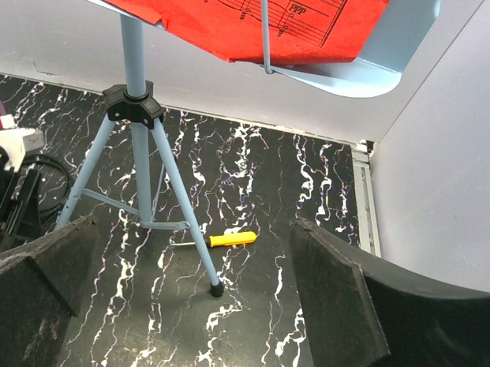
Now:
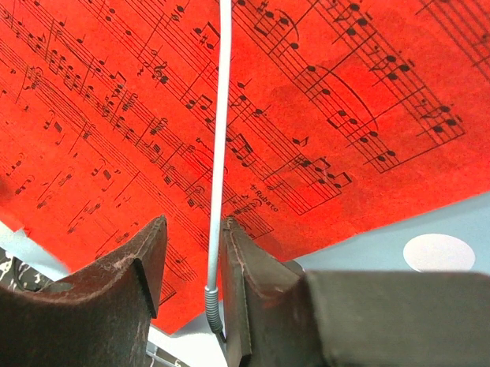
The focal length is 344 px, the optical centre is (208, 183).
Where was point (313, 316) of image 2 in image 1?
on the gripper
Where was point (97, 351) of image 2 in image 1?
on the gripper
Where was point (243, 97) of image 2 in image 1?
out of view
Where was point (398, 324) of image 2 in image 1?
on the gripper
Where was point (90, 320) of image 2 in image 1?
on the gripper
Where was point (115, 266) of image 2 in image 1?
on the gripper
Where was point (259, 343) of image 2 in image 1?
on the gripper
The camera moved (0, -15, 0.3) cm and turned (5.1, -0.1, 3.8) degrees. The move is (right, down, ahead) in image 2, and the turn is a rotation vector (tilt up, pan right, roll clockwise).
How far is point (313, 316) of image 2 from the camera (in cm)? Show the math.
In image 1: it moves with the camera, so can't triangulate
Estimated depth ≈ 3.6 cm
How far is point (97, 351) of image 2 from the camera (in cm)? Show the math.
In image 1: it moves with the camera, so can't triangulate
Estimated depth ≈ 6.1 cm
